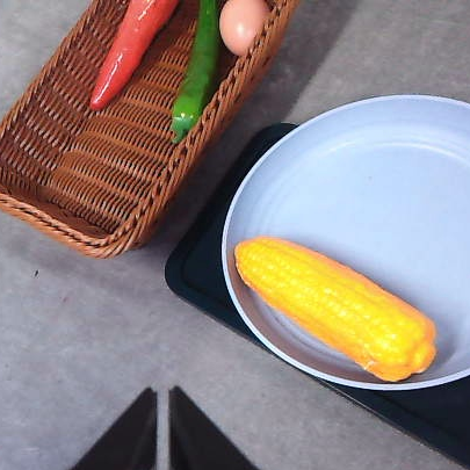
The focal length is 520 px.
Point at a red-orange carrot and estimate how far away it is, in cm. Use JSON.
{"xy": [129, 52], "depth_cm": 46.9}
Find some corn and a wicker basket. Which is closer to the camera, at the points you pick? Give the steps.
Corn: pixel (335, 305), depth ≈ 29.4 cm
Wicker basket: pixel (92, 173), depth ≈ 46.4 cm
Depths: 29.4 < 46.4
Closer to the camera: corn
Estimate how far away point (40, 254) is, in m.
0.461
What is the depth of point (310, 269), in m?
0.311
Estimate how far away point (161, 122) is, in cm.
45.8
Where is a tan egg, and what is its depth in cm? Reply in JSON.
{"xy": [245, 20], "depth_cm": 41.4}
